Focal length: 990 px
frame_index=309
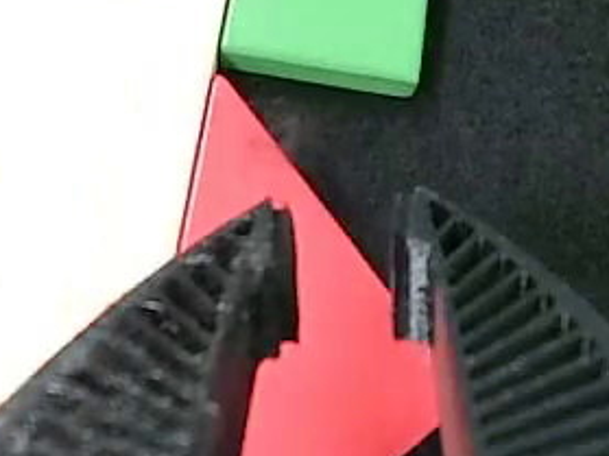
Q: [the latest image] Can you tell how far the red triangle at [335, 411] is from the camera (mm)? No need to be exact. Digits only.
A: 163
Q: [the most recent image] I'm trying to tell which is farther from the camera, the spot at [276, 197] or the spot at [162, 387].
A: spot at [276, 197]
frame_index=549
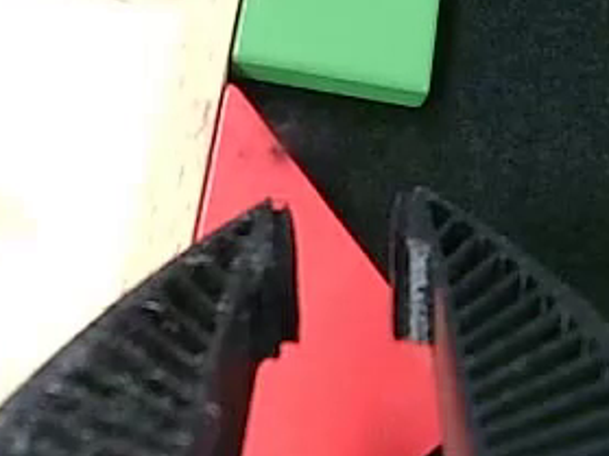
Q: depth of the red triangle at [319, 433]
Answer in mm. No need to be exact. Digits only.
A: 161
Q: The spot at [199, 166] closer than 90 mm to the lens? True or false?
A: false
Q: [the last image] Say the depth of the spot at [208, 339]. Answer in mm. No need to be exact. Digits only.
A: 109
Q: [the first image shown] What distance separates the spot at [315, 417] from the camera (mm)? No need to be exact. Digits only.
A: 163
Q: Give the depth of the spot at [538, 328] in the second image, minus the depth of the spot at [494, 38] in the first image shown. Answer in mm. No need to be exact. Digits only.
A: -76
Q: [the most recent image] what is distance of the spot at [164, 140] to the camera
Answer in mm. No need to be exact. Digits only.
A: 171
